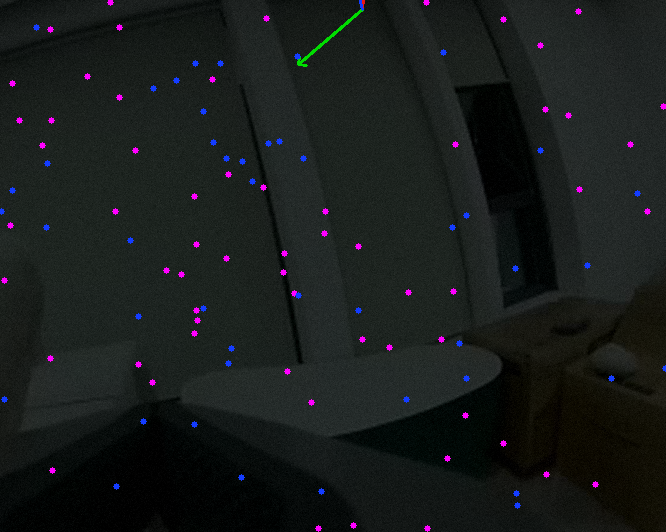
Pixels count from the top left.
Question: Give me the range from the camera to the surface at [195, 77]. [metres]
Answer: 1.60

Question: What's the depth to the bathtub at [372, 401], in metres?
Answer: 1.44

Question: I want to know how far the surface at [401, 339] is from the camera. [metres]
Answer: 2.10

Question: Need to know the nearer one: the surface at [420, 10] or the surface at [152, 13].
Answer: surface at [152, 13]

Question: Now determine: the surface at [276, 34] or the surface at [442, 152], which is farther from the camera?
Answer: surface at [442, 152]

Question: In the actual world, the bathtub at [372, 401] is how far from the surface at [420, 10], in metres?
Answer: 2.00

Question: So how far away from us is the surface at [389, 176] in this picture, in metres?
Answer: 2.02

